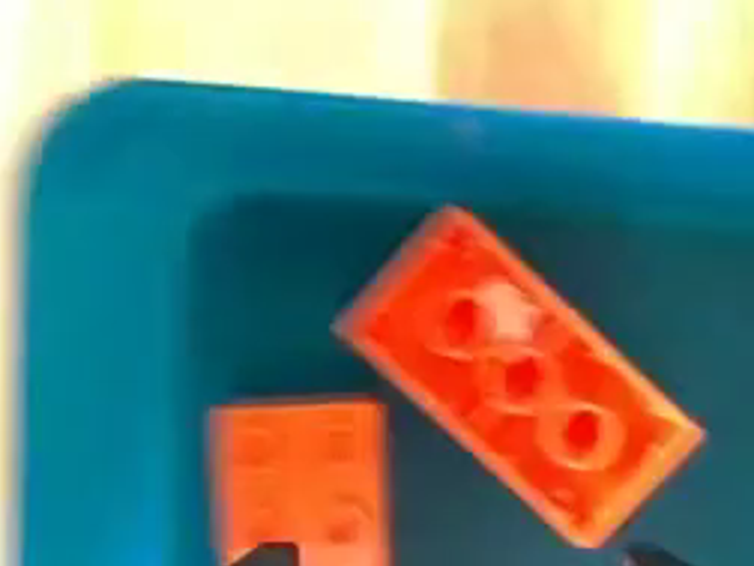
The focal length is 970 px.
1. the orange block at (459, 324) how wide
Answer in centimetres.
About 3.2 centimetres
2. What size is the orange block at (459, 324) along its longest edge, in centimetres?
About 6.6 centimetres
